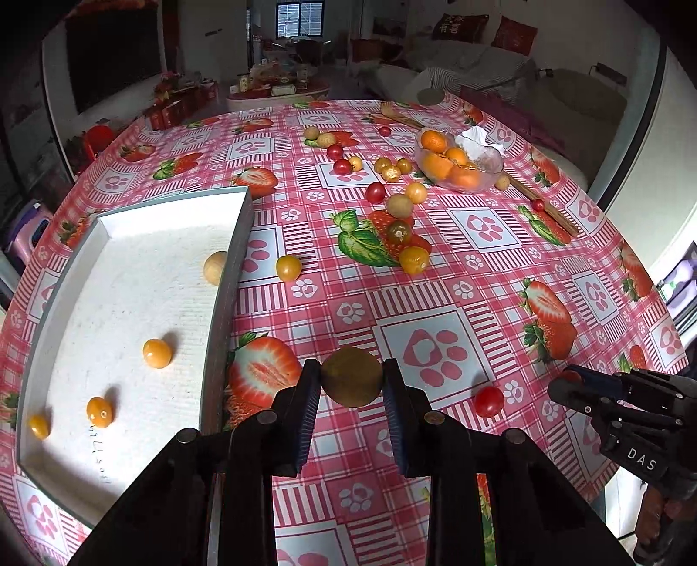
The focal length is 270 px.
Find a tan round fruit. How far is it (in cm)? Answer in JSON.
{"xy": [352, 374], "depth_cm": 10.7}
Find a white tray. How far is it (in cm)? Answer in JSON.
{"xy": [134, 284], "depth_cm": 18.8}
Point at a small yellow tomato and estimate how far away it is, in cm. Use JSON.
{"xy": [289, 268], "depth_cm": 19.6}
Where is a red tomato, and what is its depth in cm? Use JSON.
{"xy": [490, 398], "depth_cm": 14.5}
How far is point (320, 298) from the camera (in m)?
0.20
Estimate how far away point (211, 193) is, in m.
0.22
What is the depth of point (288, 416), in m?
0.08
